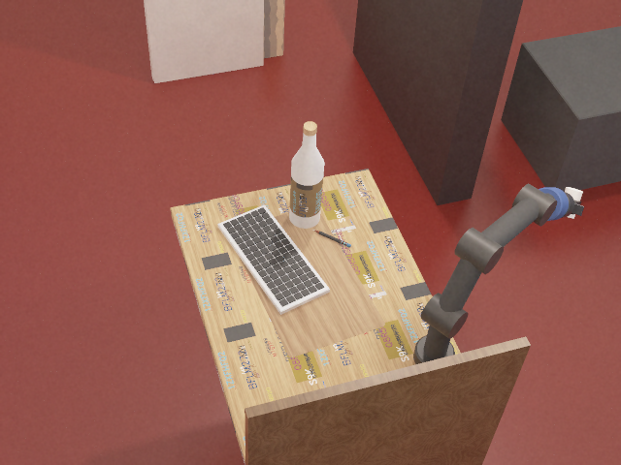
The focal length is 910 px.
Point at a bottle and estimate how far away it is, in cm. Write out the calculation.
Position in the image: (307, 181)
Opposite edges: (292, 174), (323, 175)
Size in pixels = sqrt((323 - 292)^2 + (175 - 174)^2) = 31 px
True size ≈ 7.1 cm
Depth = focal length * true size / size in pixels = 910 * 7.1 / 31 = 208.4 cm
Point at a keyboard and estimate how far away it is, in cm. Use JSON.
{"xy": [273, 259], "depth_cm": 212.5}
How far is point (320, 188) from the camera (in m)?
2.13
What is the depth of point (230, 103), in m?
3.56
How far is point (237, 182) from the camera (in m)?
3.28
